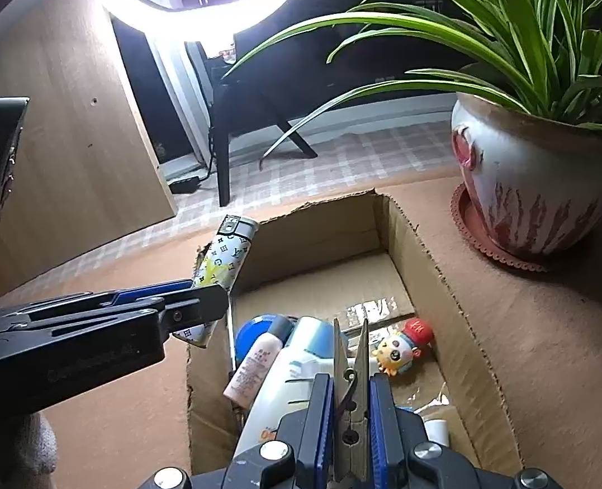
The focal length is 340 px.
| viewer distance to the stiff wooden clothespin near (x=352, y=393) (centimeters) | 10.5 |
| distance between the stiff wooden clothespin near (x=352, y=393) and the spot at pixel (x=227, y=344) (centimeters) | 18.2 |
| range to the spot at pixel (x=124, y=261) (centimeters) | 42.8 |
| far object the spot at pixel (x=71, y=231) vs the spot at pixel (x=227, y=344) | spot at pixel (x=71, y=231) |
